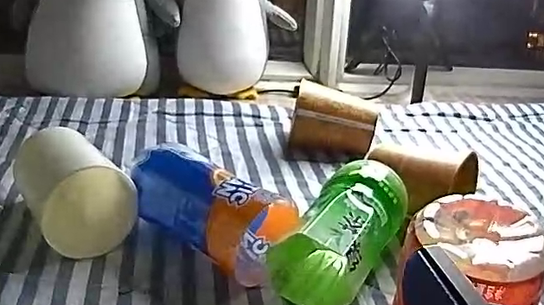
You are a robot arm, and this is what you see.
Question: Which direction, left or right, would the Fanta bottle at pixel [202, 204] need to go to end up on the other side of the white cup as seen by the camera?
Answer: left

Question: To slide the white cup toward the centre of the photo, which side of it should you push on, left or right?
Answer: left

